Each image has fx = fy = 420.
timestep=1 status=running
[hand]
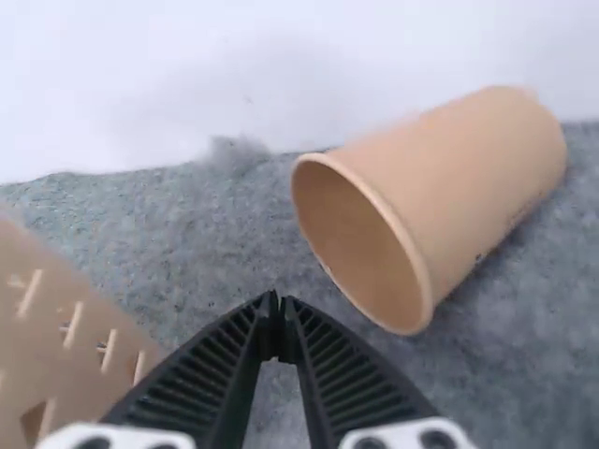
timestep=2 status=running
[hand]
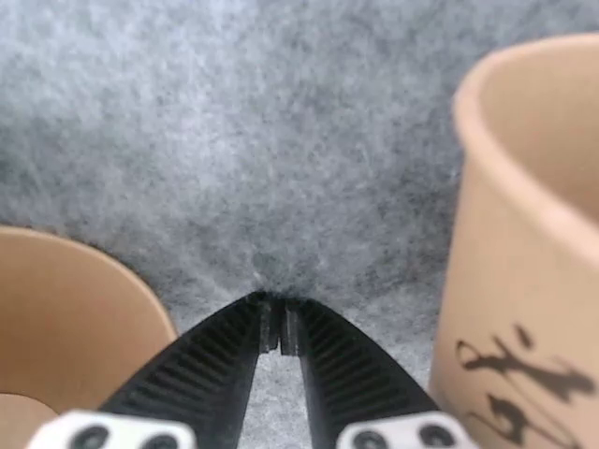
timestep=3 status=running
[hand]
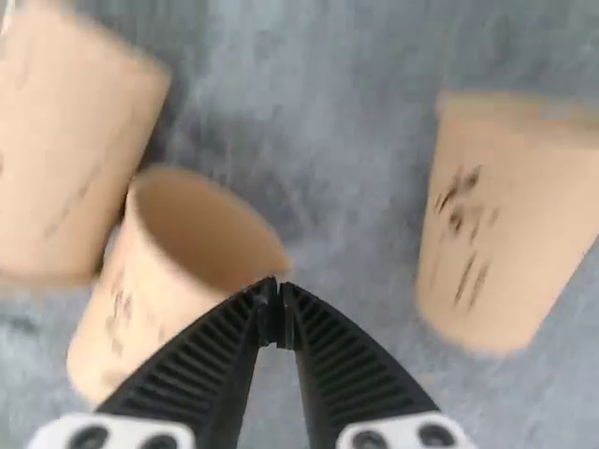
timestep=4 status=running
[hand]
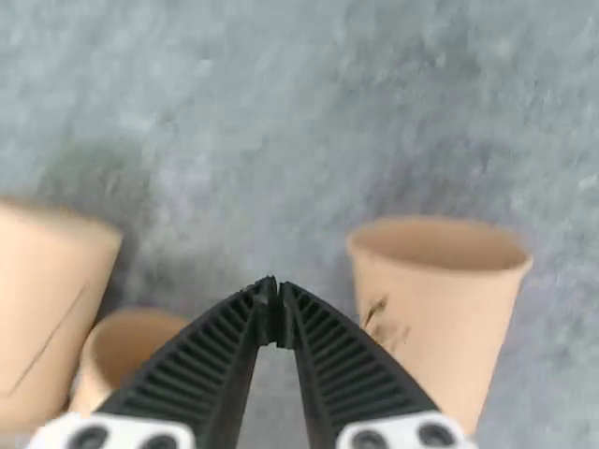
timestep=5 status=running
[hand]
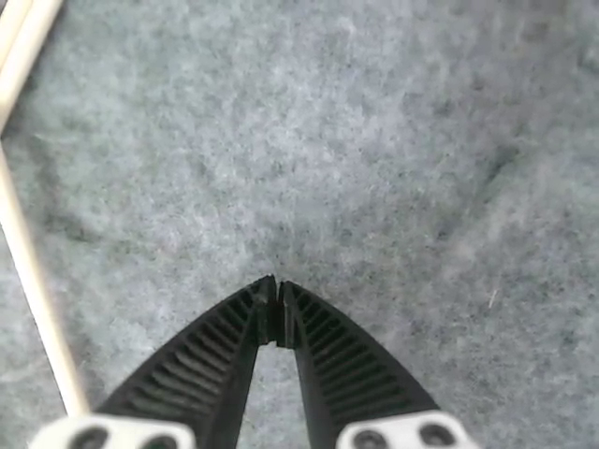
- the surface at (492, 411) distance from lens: 13.0 centimeters.
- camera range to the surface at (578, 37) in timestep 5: 11.9 centimeters.
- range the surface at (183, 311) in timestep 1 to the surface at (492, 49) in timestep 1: 20.1 centimeters.
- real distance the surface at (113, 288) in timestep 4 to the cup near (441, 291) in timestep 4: 16.1 centimeters.
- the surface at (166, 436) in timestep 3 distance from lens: 7.5 centimeters.
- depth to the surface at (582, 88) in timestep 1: 21.1 centimeters.
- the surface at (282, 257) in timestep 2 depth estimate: 18.3 centimeters.
